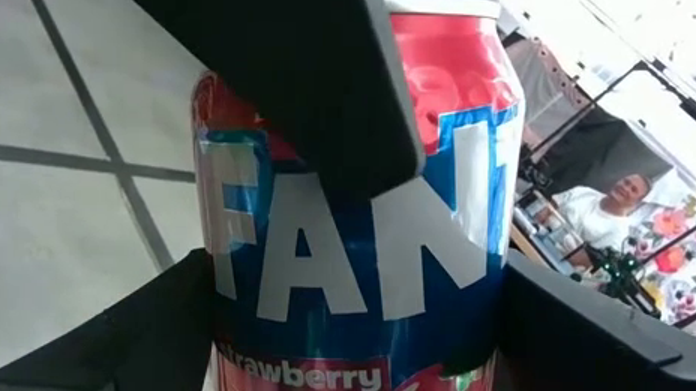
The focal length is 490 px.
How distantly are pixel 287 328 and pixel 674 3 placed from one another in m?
4.781

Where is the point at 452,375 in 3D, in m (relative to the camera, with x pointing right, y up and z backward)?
(0.018, -0.031, -0.087)

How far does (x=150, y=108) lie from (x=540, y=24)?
11.296 ft

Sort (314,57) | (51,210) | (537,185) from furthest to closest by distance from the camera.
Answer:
(537,185)
(51,210)
(314,57)

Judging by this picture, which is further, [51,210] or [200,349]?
[51,210]

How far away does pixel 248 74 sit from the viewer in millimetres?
63

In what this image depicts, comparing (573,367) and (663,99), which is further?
(663,99)

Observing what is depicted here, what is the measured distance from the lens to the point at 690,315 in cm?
369.8

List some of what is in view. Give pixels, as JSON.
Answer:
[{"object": "person", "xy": [612, 204]}]

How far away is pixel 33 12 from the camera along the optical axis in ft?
7.190

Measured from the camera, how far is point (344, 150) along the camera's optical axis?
6.5 cm

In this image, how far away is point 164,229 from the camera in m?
1.829

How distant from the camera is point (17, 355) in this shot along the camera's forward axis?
113.0 centimetres

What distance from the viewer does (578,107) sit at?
3972 mm

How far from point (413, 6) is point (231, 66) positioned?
0.100 feet

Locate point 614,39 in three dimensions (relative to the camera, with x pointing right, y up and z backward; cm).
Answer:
(213.9, 125.7, -404.4)

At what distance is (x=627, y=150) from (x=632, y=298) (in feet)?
5.202

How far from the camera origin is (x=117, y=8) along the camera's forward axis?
9.377 feet
